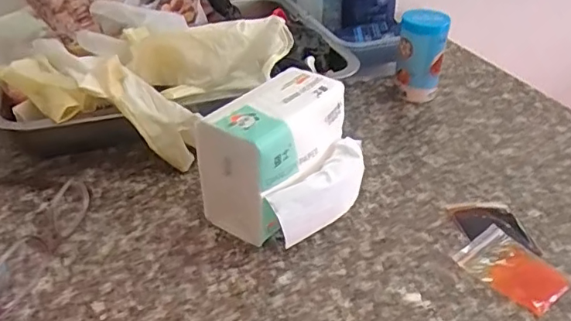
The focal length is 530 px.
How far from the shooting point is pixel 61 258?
0.382 m

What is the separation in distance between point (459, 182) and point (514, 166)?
61 mm

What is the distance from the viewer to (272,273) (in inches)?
14.77

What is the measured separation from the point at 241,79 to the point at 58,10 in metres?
0.199

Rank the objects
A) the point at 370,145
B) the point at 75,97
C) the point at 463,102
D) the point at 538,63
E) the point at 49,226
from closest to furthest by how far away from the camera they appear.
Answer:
the point at 49,226 → the point at 75,97 → the point at 370,145 → the point at 463,102 → the point at 538,63

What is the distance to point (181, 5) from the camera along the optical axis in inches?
22.10

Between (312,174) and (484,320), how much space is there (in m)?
0.151

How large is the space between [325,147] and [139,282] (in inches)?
6.54

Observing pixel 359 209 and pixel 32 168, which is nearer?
pixel 359 209

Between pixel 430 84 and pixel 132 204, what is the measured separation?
0.338 m

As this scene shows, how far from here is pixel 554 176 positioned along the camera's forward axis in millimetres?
475

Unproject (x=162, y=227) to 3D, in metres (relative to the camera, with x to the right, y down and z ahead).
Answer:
(-0.096, 0.052, 0.412)

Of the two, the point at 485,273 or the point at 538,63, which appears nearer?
the point at 485,273

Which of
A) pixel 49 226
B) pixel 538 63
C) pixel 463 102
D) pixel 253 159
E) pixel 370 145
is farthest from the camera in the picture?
pixel 538 63

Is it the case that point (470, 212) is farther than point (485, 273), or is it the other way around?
point (470, 212)

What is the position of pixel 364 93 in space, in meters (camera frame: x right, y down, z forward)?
(0.089, -0.076, 0.601)

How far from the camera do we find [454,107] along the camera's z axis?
57.4cm

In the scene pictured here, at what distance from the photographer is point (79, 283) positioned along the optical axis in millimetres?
364

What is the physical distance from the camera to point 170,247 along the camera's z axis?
393 mm

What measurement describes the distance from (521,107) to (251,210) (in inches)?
13.77

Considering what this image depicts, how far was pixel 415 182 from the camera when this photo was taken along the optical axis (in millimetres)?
467

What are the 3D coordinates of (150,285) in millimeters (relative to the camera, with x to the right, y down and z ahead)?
(-92, 85, 364)

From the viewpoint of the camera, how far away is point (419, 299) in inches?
14.07
